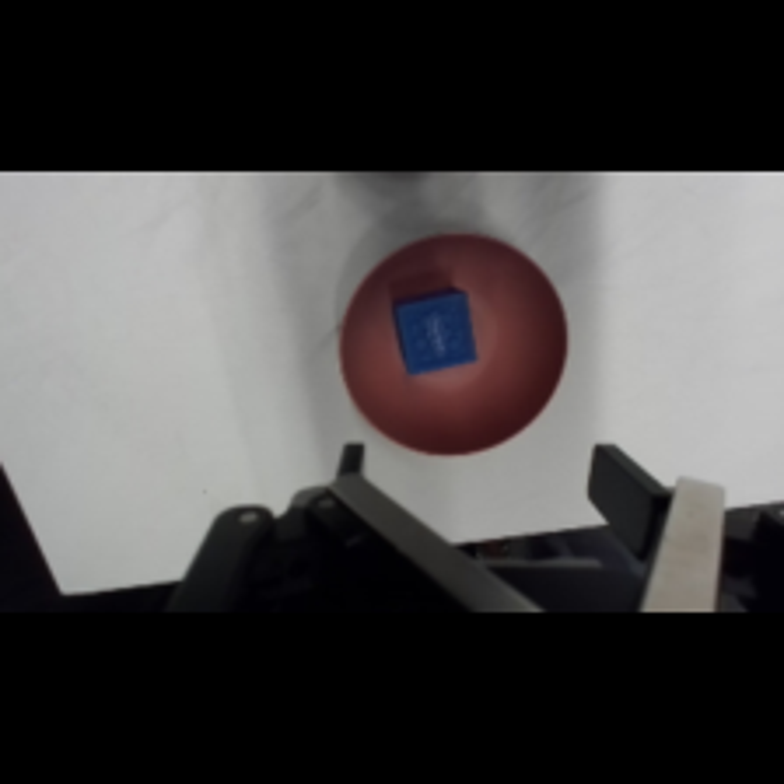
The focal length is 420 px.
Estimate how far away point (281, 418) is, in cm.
40.3
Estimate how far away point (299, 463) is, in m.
0.418
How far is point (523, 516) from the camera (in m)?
0.436
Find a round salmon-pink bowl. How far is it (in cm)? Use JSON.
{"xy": [512, 390], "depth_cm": 36.7}
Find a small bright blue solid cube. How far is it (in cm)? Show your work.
Position in the image: (435, 330)
Opposite edges: (427, 294), (444, 370)
Span in pixels = sqrt((444 - 427)**2 + (370 - 294)**2) = 78 px
Physical span ~ 6.4 cm
Distance = focal length * physical span / span in pixels = 420 * 6.4 / 78 = 34.5 cm
